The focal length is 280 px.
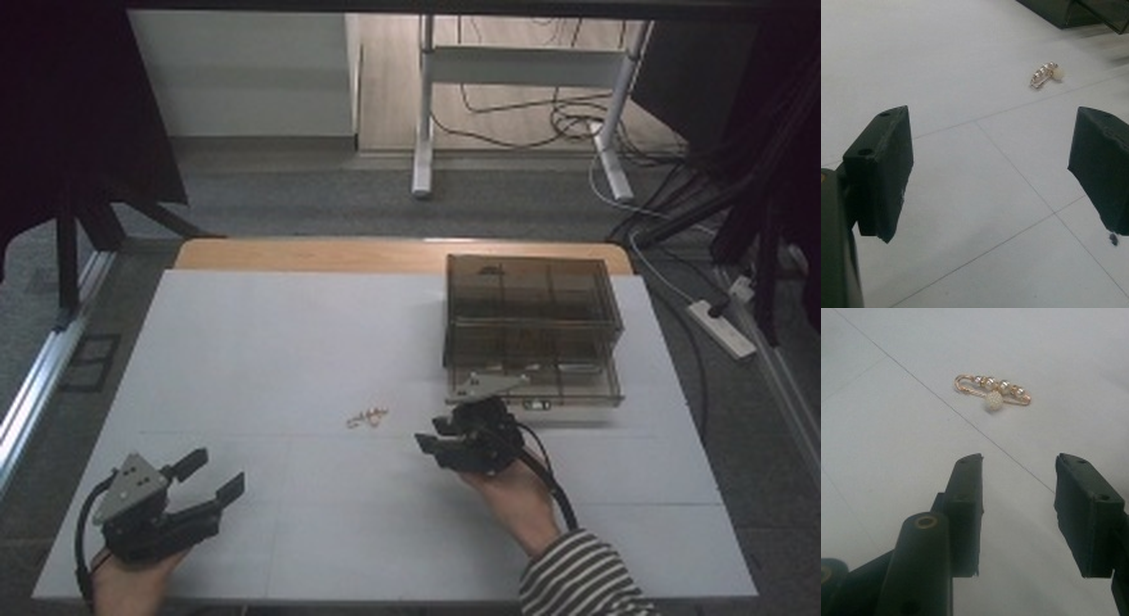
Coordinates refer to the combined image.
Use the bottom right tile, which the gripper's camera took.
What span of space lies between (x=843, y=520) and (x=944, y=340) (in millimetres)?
159

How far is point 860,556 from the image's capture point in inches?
6.32

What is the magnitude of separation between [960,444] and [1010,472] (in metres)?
0.039

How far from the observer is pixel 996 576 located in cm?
14.0

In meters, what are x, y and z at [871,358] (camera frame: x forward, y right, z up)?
(0.240, -0.086, 0.087)

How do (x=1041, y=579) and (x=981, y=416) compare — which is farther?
(x=981, y=416)

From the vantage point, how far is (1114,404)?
173 millimetres

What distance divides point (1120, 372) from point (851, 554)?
205mm

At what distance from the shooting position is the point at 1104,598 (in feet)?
0.412

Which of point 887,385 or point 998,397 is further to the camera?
point 887,385

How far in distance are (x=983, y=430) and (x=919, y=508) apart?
64mm

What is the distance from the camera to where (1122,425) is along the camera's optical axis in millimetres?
165

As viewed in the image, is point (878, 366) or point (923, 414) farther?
point (878, 366)

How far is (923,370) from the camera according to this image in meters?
0.222

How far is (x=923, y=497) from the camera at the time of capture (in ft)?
0.557

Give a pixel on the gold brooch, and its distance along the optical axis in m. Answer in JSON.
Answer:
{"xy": [993, 392], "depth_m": 0.193}

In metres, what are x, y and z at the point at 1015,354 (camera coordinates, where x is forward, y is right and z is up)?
(0.211, 0.031, 0.082)

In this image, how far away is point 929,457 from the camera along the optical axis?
0.182 m
